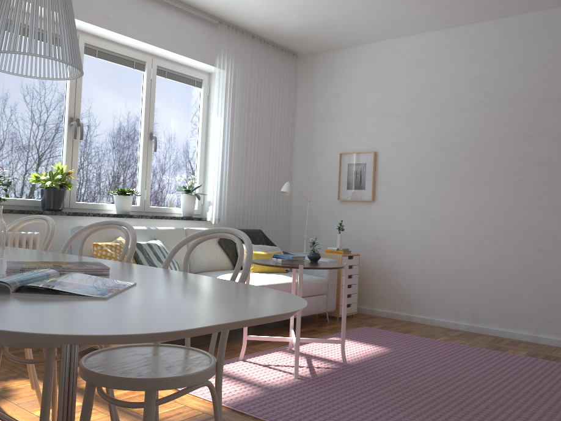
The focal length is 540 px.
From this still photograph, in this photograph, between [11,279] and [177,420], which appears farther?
[177,420]

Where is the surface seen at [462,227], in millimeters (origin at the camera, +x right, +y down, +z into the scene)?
(1725, 160, 5166)

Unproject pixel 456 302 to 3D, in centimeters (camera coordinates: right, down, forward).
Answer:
(167, 87, 517)

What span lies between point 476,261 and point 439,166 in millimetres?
984

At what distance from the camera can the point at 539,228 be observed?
474cm

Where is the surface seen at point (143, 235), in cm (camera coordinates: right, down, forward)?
(-110, 20, 435)

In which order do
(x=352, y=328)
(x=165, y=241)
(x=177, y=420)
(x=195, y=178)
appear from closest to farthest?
(x=177, y=420), (x=165, y=241), (x=352, y=328), (x=195, y=178)

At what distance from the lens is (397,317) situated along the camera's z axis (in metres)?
5.52

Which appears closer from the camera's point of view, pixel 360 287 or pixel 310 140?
pixel 360 287

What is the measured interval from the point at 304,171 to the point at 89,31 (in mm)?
2827

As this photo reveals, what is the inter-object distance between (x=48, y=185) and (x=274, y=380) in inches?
88.4

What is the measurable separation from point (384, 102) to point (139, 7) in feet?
8.62

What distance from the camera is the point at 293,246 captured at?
641 centimetres

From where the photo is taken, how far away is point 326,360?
372 centimetres

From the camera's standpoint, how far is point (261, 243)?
17.9 ft

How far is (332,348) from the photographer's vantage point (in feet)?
13.3

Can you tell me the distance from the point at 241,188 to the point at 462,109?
2.31 meters

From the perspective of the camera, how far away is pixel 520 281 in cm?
482

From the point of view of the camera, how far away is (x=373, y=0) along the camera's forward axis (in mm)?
4749

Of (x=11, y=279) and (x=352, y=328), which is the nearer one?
(x=11, y=279)

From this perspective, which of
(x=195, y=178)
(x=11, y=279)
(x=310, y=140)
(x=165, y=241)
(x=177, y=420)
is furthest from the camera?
(x=310, y=140)

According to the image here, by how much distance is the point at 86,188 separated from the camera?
4.62 m

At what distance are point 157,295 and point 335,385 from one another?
2176 mm
